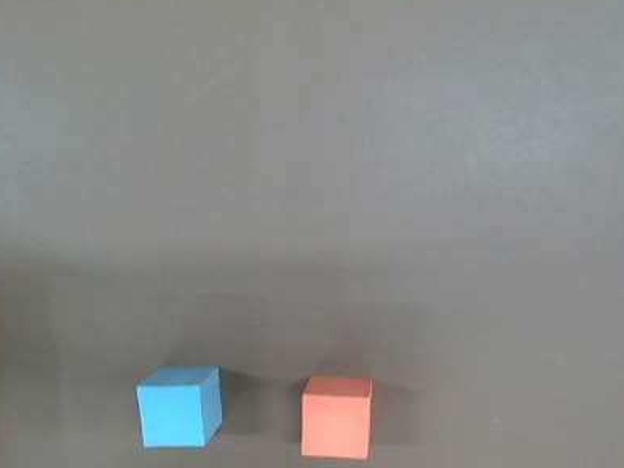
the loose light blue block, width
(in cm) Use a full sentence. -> From the image, the width of the loose light blue block is estimated at 7.8 cm.
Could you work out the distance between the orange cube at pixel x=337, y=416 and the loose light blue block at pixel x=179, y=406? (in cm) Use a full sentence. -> As the crow flies, the orange cube to the loose light blue block is 14.5 cm.
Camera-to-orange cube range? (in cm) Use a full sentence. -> The orange cube appears at a camera distance of 56.7 cm.
